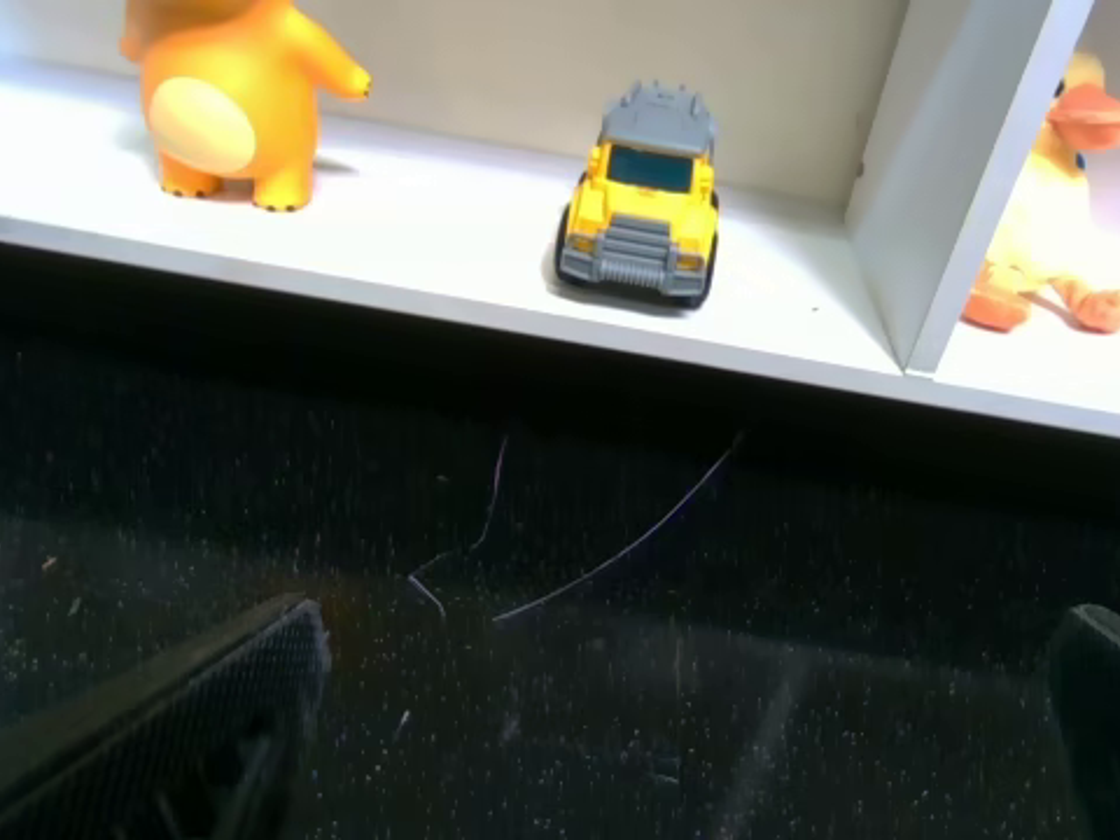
I'm curious how wide the yellow truck @ (647, 192) is. Answer in a sentence. The width of the yellow truck @ (647, 192) is 0.053 meters.
need distance the orange duck @ (241, 96) to the yellow truck @ (647, 192)
Answer in a sentence. The real-world distance between the orange duck @ (241, 96) and the yellow truck @ (647, 192) is approximately 0.167 meters.
